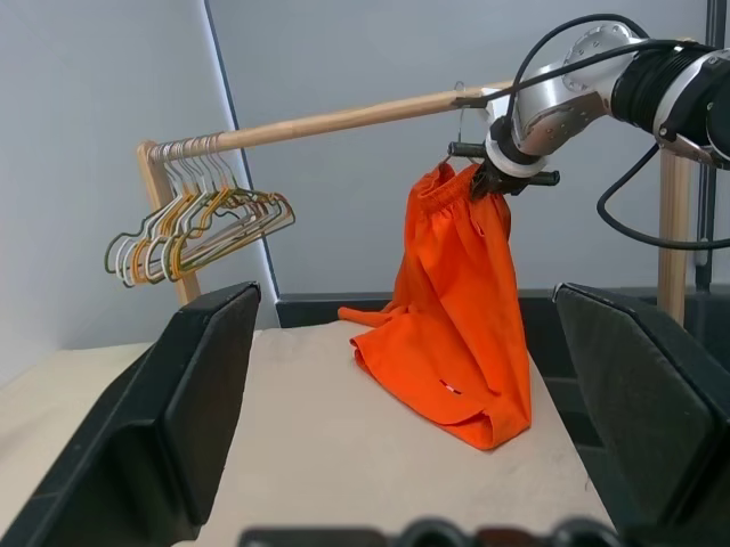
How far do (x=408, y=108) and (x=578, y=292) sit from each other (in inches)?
21.17

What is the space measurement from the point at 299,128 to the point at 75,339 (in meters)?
0.555

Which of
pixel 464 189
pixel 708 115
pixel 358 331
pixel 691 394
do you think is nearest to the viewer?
pixel 691 394

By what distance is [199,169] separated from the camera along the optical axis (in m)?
0.704

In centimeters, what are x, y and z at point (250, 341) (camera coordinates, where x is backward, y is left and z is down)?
(-9.6, 2.5, 1.5)

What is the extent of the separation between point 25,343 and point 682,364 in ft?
2.858

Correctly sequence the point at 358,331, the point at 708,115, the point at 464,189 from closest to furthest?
the point at 708,115 → the point at 464,189 → the point at 358,331

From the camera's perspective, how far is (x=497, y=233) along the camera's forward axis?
1.582ft

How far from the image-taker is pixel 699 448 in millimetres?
62

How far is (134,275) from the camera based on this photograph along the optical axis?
2.054ft

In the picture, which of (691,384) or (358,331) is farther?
(358,331)

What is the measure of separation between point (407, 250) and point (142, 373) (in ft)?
1.776

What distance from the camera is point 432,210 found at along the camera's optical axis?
539 millimetres

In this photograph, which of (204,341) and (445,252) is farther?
(445,252)

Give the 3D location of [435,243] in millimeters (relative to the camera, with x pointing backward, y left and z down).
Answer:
(-535, -84, -36)

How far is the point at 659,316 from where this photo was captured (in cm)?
7.7

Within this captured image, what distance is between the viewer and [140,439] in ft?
0.203

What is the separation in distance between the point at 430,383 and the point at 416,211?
0.694 ft

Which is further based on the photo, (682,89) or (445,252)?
(445,252)

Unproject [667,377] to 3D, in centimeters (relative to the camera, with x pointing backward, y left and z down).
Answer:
(-6.8, -4.6, 1.6)

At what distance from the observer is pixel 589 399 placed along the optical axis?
9.1 centimetres

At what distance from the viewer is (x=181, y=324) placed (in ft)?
0.250

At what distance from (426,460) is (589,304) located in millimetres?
348
